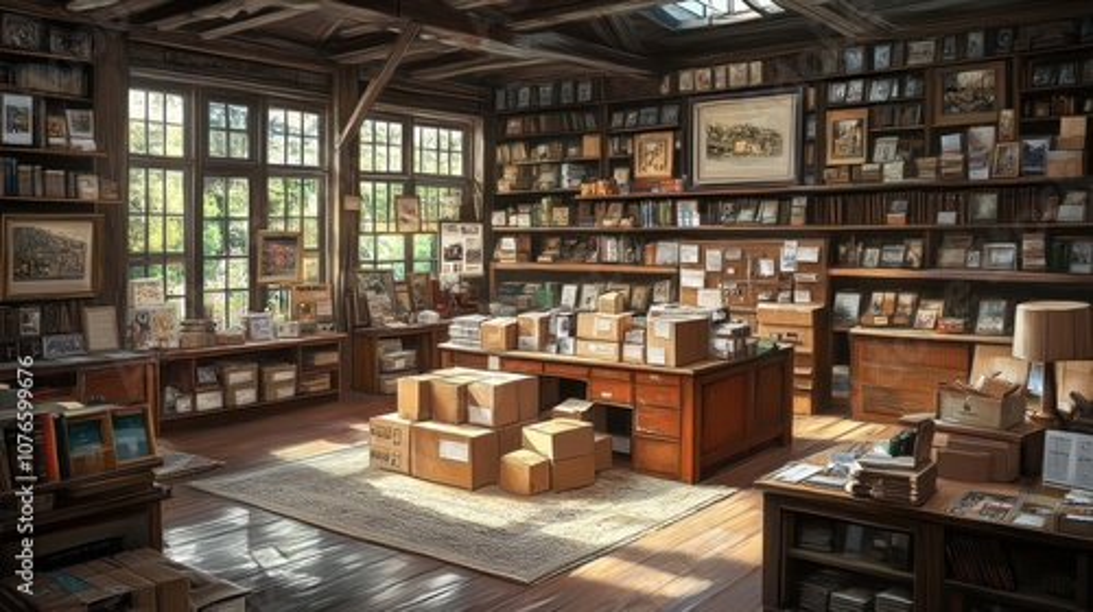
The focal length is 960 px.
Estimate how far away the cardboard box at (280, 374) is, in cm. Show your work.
Opposite edges: (260, 374), (296, 372)
Physical size ≈ 32.5 cm
Apparent size = sqrt((296 - 260)^2 + (374 - 372)^2) = 36 px
Depth = focal length * physical size / apparent size = 960 * 32.5 / 36 = 866.7 cm
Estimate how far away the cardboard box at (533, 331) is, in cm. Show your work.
Opposite edges: (533, 312), (533, 351)
Physical size ≈ 28.8 cm
Apparent size = 351 - 312 = 39 px
Depth = focal length * physical size / apparent size = 960 * 28.8 / 39 = 708.9 cm
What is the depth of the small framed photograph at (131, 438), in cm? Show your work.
Opposite edges: (128, 406), (137, 461)
Physical size ≈ 20.8 cm
Apparent size = sqrt((137 - 128)^2 + (461 - 406)^2) = 56 px
Depth = focal length * physical size / apparent size = 960 * 20.8 / 56 = 356.6 cm
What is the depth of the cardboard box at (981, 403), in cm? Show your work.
Opposite edges: (937, 405), (1026, 408)
Physical size ≈ 38.9 cm
Apparent size = sqrt((1026 - 937)^2 + (408 - 405)^2) = 89 px
Depth = focal length * physical size / apparent size = 960 * 38.9 / 89 = 419.6 cm
